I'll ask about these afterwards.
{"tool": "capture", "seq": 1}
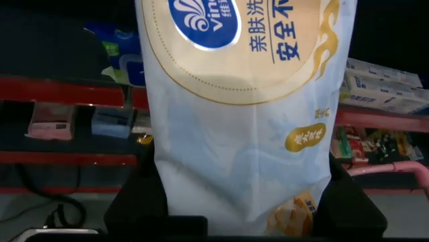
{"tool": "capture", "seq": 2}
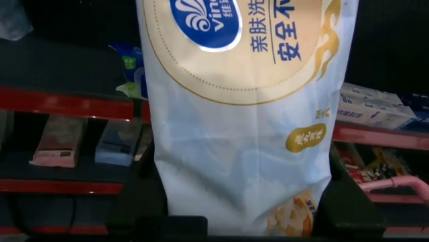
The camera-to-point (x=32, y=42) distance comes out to 0.455 metres.
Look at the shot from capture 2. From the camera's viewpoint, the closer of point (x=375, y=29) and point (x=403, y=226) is point (x=375, y=29).
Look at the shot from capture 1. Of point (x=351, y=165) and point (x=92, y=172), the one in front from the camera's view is point (x=351, y=165).
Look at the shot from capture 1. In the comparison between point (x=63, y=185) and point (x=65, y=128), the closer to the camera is point (x=65, y=128).
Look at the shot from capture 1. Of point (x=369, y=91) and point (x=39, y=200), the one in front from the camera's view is point (x=369, y=91).
